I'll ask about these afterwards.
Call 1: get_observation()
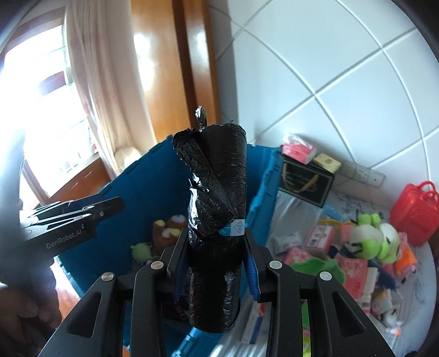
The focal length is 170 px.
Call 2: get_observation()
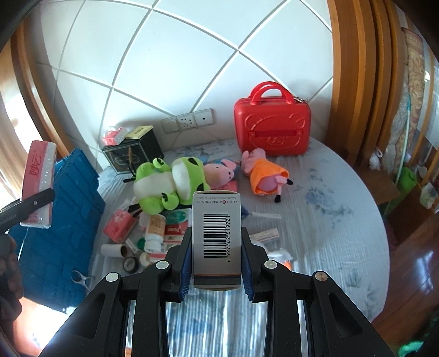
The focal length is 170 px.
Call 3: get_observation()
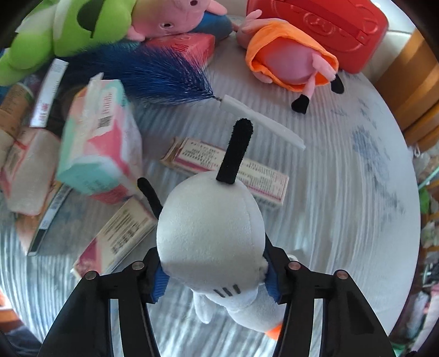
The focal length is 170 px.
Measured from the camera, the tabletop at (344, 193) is 16.1 centimeters away.
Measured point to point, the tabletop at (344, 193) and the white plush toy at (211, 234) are 17.3 centimeters apart.
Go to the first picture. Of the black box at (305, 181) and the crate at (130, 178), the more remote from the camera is the black box.
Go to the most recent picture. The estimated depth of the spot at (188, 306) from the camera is 11.4 centimeters.
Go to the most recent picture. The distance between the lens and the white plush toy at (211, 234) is 7.6 centimeters.
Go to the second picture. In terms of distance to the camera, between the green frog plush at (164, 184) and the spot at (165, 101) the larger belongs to the spot at (165, 101).
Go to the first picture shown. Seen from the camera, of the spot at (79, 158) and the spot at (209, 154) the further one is the spot at (79, 158).
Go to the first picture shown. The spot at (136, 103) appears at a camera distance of 113.9 centimeters.
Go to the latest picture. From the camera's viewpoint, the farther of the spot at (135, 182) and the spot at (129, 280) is the spot at (135, 182).
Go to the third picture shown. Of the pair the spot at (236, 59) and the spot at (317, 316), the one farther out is the spot at (236, 59).
